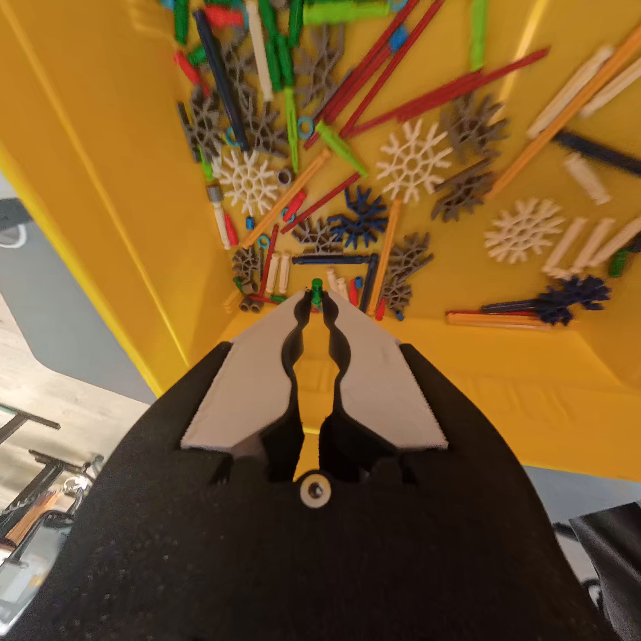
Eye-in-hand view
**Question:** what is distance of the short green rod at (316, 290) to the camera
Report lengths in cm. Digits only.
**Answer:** 13.9

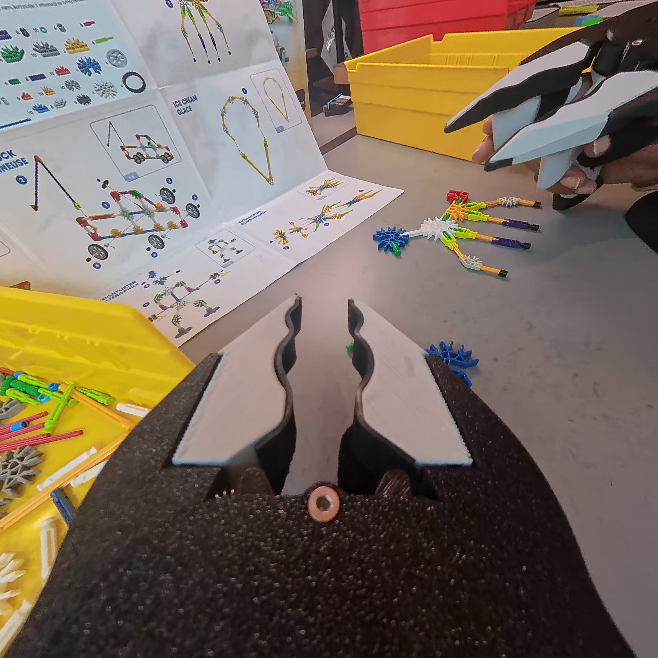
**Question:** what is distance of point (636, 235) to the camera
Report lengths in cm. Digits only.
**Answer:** 25.4

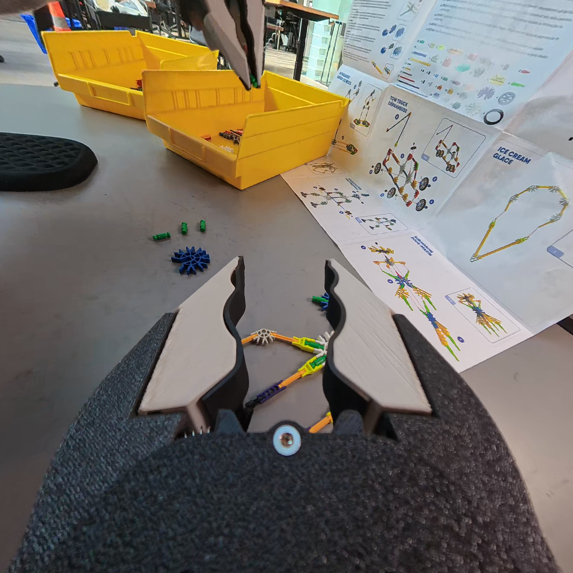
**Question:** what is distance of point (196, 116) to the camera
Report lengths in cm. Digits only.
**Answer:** 44.3

